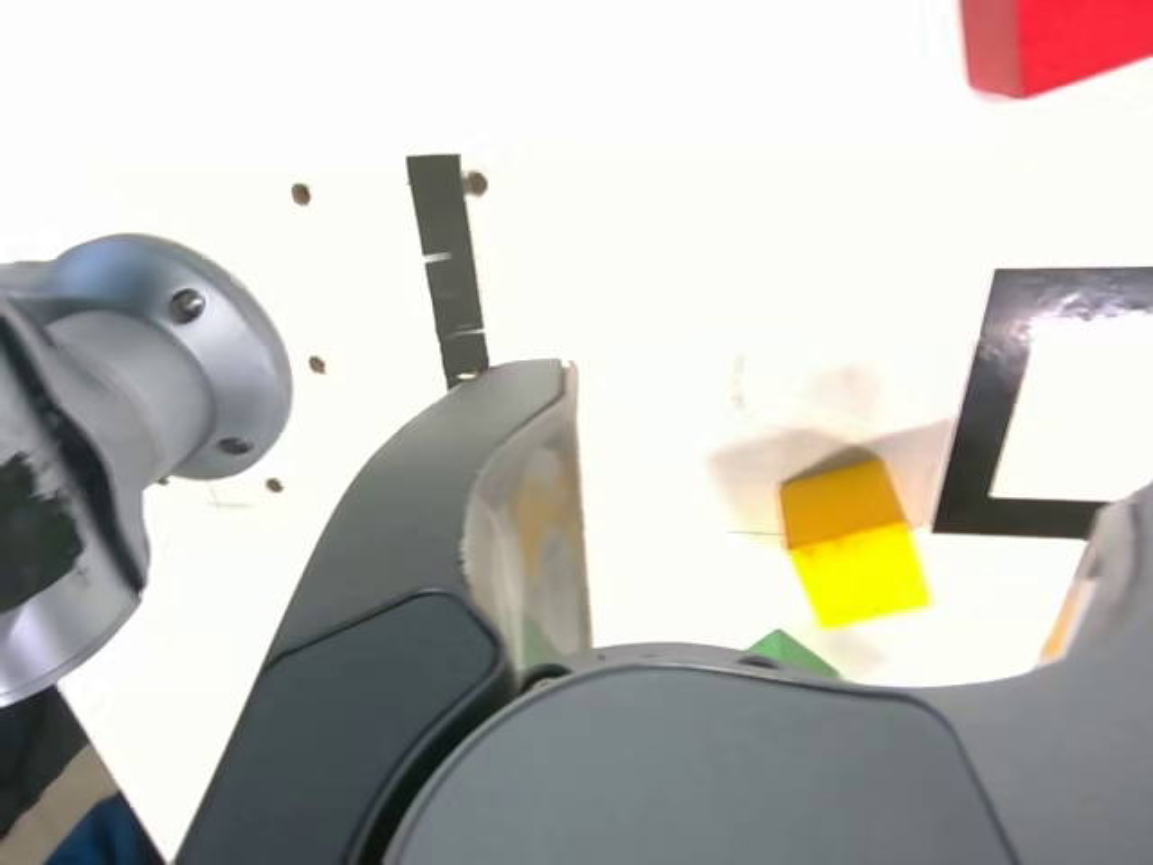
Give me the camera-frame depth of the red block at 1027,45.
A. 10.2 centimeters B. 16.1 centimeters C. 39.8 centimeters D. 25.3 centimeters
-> B. 16.1 centimeters
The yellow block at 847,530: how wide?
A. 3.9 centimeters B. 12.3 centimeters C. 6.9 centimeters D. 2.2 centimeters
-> A. 3.9 centimeters
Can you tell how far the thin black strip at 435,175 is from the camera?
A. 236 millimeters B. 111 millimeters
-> A. 236 millimeters
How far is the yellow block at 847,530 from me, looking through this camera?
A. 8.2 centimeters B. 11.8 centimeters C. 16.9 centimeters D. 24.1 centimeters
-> D. 24.1 centimeters
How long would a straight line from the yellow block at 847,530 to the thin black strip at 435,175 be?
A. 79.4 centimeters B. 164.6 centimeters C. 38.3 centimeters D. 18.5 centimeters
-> D. 18.5 centimeters
